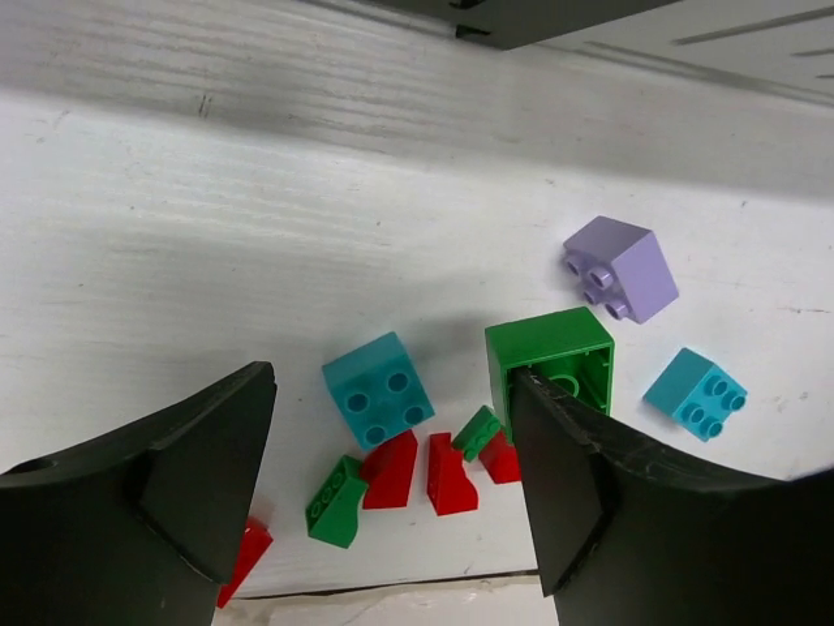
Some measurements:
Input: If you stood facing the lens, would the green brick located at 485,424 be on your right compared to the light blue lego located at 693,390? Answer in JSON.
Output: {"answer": "yes"}
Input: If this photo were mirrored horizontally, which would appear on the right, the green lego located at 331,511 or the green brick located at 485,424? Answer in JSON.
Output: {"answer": "the green lego"}
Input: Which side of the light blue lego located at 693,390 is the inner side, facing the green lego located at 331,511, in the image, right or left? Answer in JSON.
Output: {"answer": "left"}
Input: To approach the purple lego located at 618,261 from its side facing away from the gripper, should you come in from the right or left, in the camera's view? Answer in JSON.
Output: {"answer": "right"}
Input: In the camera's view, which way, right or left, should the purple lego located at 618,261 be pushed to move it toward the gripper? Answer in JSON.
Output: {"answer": "left"}
